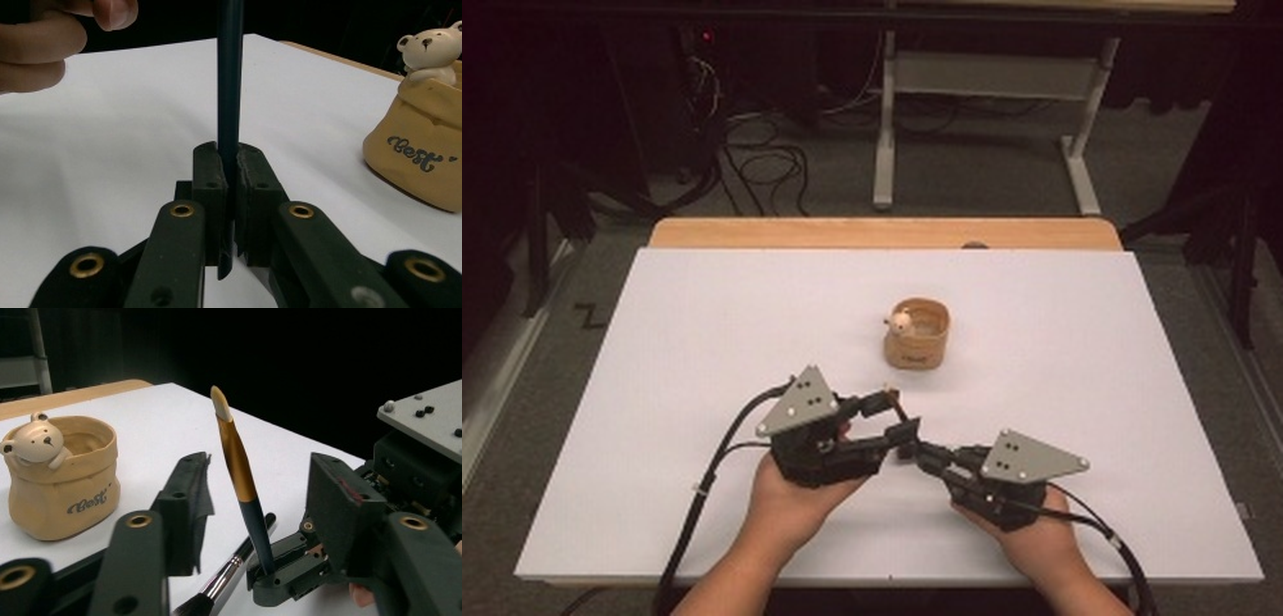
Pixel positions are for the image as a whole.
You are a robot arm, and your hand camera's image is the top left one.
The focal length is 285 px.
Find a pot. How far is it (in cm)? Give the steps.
Pixel: (429, 150)
Endpoints: (420, 33), (420, 199)
Size in pixels = 199 - 33 = 166 px
Actual size: about 10.5 cm
Distance = focal length * actual size / size in pixels = 285 * 10.5 / 166 = 18.0 cm
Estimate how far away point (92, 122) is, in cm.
27.3
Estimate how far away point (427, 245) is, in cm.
16.3
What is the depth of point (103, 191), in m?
0.196
